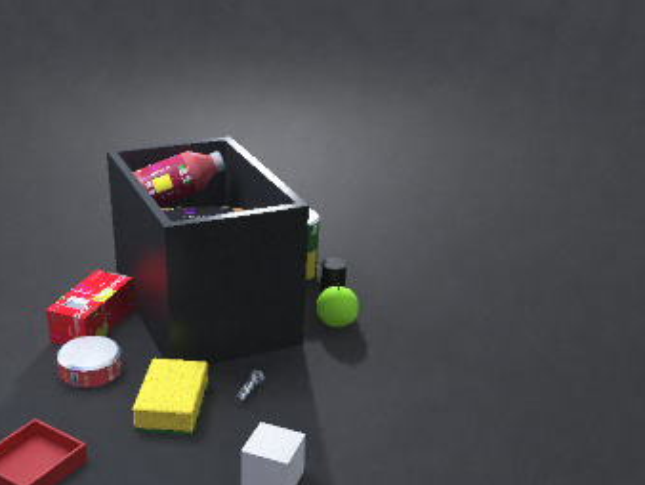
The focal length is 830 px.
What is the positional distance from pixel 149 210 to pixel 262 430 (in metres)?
0.337

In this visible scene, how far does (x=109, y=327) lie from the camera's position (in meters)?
1.216

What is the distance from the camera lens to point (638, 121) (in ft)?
7.594

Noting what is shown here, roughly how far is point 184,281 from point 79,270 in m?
0.384

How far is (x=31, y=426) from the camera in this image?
978 mm

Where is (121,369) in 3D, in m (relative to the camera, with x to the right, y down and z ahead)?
(-0.276, 0.173, 1.117)

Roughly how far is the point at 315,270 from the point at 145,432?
0.475 metres

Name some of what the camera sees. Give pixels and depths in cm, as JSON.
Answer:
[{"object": "tray", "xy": [29, 461], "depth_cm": 94.6}, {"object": "can", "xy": [90, 361], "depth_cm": 108.3}, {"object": "bottle", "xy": [180, 176], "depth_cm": 123.8}, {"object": "cube", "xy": [271, 461], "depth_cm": 89.5}]

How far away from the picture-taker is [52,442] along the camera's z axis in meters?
0.978

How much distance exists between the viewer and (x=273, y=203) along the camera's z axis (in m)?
1.198

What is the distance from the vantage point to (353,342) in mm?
1225

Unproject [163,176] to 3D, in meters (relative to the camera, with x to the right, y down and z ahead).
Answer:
(-0.236, -0.096, 1.232)

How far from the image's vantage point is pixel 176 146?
4.301 feet

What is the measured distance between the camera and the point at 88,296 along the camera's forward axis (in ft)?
3.930

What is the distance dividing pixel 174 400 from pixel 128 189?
330 millimetres
